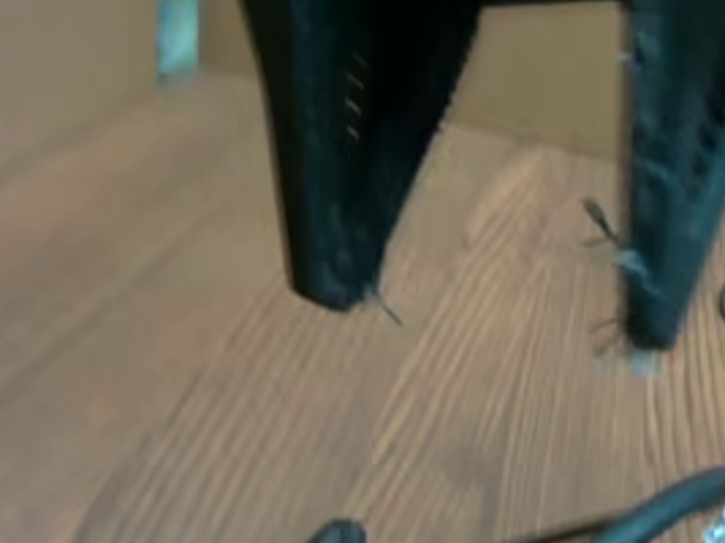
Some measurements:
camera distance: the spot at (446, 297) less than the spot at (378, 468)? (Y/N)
N.

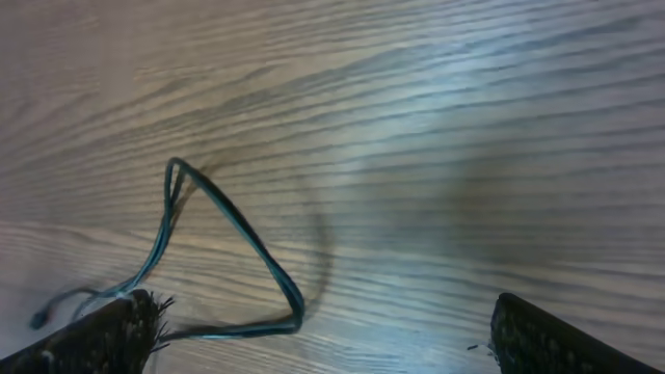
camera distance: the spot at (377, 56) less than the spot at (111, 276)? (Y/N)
Y.

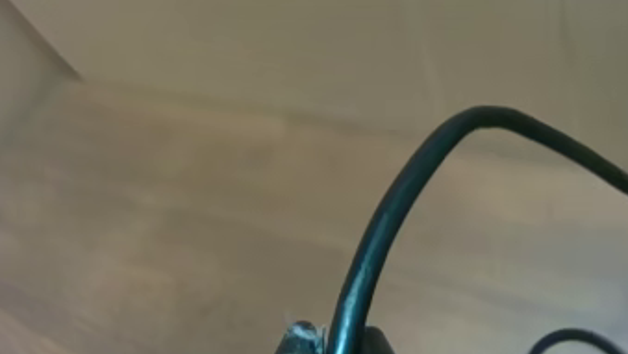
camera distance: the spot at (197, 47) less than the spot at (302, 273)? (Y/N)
N.

